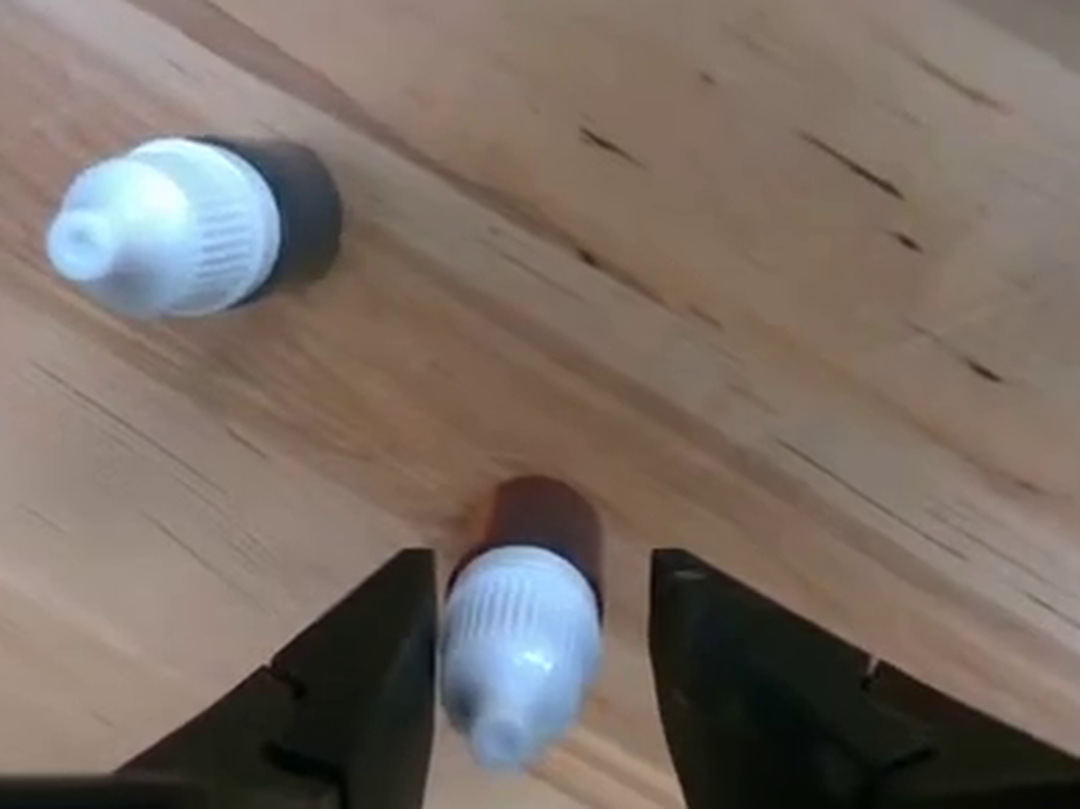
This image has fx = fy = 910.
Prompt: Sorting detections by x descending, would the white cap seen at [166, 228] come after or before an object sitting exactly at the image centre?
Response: after

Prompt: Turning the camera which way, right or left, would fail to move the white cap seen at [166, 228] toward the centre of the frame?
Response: right

